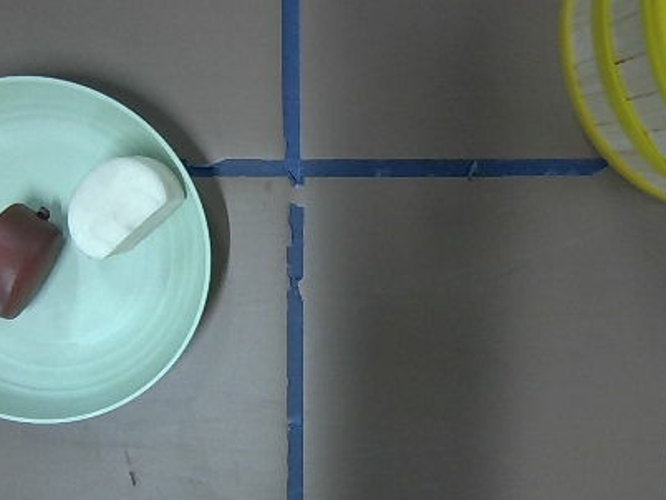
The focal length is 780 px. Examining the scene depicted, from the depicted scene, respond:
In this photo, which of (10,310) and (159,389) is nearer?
(10,310)

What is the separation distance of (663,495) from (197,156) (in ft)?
1.179

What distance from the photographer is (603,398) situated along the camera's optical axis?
478mm

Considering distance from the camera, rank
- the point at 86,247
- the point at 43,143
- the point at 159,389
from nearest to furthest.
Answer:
the point at 86,247 → the point at 43,143 → the point at 159,389

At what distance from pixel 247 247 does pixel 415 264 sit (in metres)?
0.101

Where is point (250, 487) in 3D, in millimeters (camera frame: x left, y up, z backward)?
(52, -151, -488)

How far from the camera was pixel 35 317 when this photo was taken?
0.462 metres

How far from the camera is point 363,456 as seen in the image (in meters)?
0.485

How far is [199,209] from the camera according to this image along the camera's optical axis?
43.3cm

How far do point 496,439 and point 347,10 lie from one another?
27.5cm

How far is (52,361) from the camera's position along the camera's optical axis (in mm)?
465

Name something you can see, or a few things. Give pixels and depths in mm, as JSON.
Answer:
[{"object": "white bun", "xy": [125, 207], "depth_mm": 416}, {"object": "brown bun", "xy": [12, 260], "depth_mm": 421}]

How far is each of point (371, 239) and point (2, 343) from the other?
23.1cm

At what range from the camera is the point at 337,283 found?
0.469 metres

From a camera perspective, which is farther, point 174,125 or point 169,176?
point 174,125

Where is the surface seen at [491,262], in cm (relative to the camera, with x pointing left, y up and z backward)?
(-9.5, -0.8, -46.6)

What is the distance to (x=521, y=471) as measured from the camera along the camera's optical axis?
0.485 meters

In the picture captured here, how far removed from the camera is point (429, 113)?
0.454m
